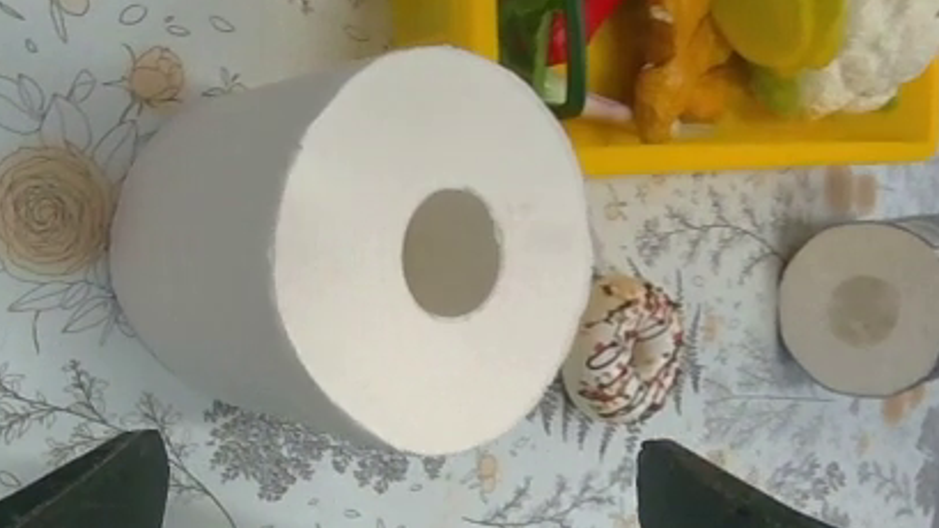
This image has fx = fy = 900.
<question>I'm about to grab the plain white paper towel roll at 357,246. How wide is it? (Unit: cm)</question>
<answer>~10.0 cm</answer>
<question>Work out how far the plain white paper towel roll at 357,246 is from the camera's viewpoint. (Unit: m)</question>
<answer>~0.219 m</answer>
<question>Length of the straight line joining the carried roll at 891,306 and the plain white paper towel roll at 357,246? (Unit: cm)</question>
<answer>~38.4 cm</answer>
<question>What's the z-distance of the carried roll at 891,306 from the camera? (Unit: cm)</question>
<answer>~48.6 cm</answer>
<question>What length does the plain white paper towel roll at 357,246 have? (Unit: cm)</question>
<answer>~14.2 cm</answer>
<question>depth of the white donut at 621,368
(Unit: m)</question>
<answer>~0.399 m</answer>
